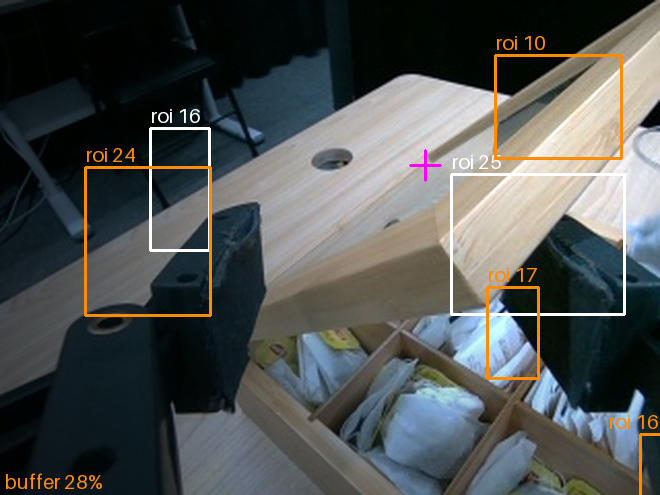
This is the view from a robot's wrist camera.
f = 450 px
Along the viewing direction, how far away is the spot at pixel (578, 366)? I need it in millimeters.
79 mm

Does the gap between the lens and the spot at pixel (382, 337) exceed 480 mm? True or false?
false

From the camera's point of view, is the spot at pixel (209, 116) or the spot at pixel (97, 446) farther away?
the spot at pixel (209, 116)

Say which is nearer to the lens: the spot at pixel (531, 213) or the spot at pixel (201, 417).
the spot at pixel (531, 213)

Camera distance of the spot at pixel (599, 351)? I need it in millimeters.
74 mm

